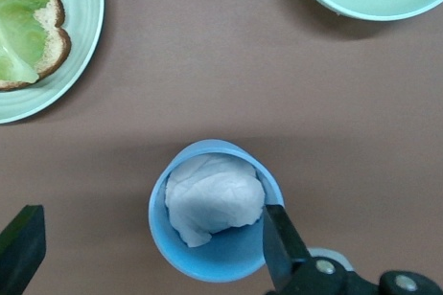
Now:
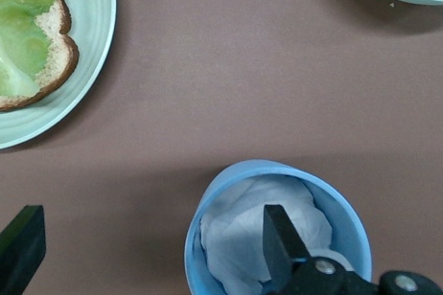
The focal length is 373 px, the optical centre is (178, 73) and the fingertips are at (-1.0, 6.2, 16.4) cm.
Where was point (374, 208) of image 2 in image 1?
[308, 181]
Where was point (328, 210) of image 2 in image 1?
[263, 181]
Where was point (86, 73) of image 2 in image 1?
[77, 61]
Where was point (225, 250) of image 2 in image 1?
[184, 208]
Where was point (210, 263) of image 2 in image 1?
[171, 218]
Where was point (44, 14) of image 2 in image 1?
[42, 9]
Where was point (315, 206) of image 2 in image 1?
[256, 177]
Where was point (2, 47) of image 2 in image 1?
[6, 39]
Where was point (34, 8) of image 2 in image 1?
[33, 3]
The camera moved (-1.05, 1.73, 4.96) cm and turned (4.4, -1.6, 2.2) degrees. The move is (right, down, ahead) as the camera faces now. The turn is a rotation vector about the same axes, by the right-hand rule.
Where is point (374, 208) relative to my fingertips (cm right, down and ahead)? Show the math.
Same point in image 1: (308, 181)
Lens distortion: small
With the camera's turn undone = (308, 181) rotated by (-4.4, 1.6, -2.2) degrees = (328, 209)
Disparity in x = 328 − 374 = -46 px
Pixels from centre = 328 − 178 = 150 px
Depth = (focal length × move right − pixels from centre × move ahead) / disparity = (373 × (-1.05) − 150 × 4.96) / (-46) = (-391.65 − 744) / (-46) = -1135.65 / (-46) = 24.7 cm
Right of the camera ≈ 13.1 cm
Down from the camera ≈ 9.1 cm
From the fingertips = (right, down, depth) − fingertips = (13.1, 9.1, 24.7) − (-1.0, 6.2, 16.4) = (14.1, 2.9, 8.3) cm
Would closing now pinch that exact spot? no
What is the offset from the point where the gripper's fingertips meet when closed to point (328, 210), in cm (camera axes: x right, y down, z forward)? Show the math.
Same point in image 1: (263, 181)
Lens distortion: small
With the camera's turn undone = (263, 181) rotated by (-4.4, 1.6, -2.2) degrees = (281, 210)
Disparity in x = 281 − 328 = -47 px
Pixels from centre = 281 − 178 = 103 px
Depth = (focal length × move right − pixels from centre × move ahead) / disparity = (373 × (-1.05) − 103 × 4.96) / (-47) = (-391.65 − 510.88) / (-47) = -902.53 / (-47) = 19.2 cm
Right of the camera = (x − centre x) × depth / focal length = (328 − 178) × 19.2 / 373 = 7.7 cm
Down from the camera = (y − centre y) × depth / focal length = (210 − 73) × 19.2 / 373 = 7.1 cm
From the fingertips = (right, down, depth) − fingertips = (7.7, 7.1, 19.2) − (-1.0, 6.2, 16.4) = (8.7, 0.9, 2.8) cm
Would closing now pinch that exact spot? no
